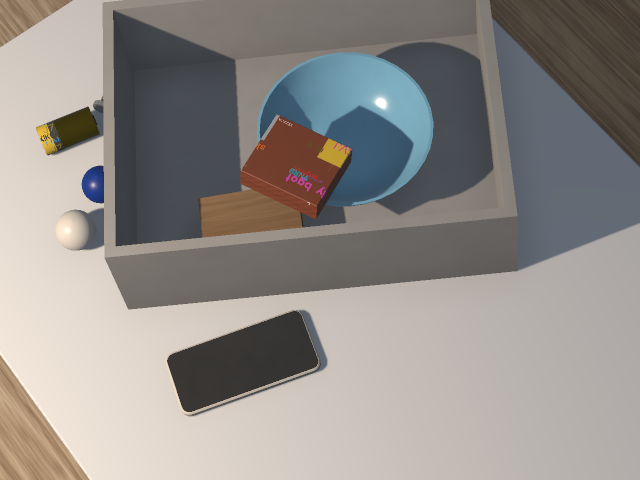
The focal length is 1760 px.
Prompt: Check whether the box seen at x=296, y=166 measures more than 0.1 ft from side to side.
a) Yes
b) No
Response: a) Yes

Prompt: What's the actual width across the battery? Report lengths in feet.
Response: 0.1 ft

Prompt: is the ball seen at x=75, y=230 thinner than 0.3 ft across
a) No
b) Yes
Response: b) Yes

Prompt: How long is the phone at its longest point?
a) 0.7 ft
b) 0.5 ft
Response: b) 0.5 ft

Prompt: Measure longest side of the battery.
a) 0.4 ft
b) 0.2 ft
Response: b) 0.2 ft

